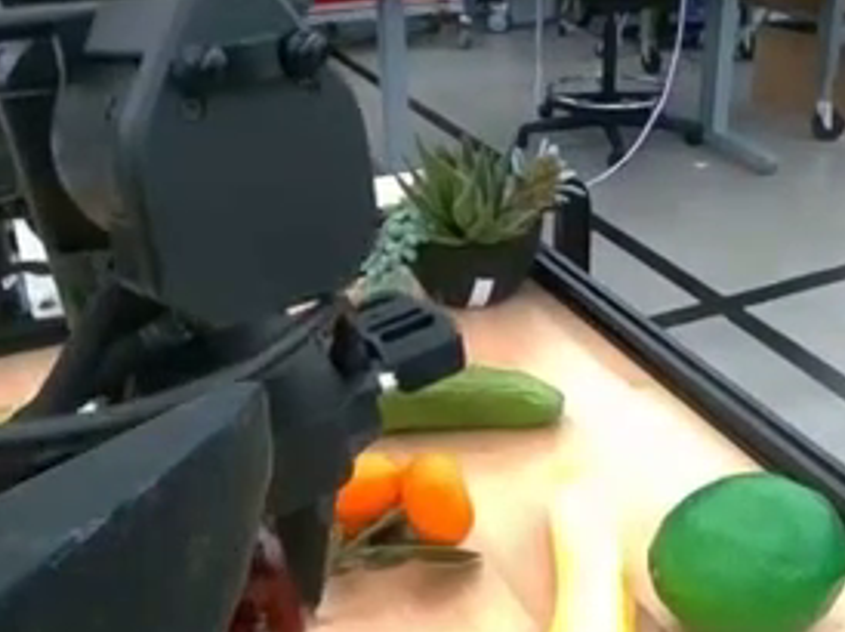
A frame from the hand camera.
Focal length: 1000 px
If something were placed exactly halfway between the lime located at <757, 559> and the cucumber located at <467, 405>, would it appear to the right of the lime located at <757, 559>?
no
Using clock directions with 12 straight ahead, is the lime located at <757, 559> nearer 9 o'clock or 3 o'clock for someone behind the camera facing the same way?
3 o'clock
